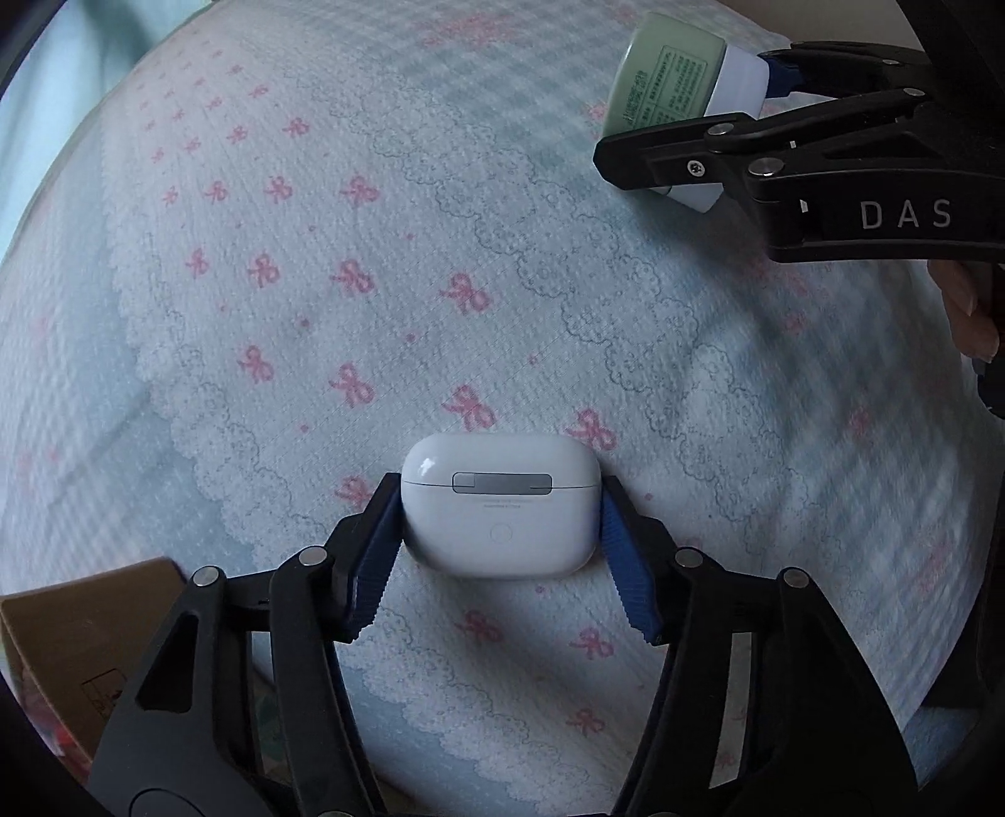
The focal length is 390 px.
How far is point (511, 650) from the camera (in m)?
0.109
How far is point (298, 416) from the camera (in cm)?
11.7
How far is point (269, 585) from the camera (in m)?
0.060
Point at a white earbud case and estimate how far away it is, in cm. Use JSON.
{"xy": [494, 506], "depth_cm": 9.7}
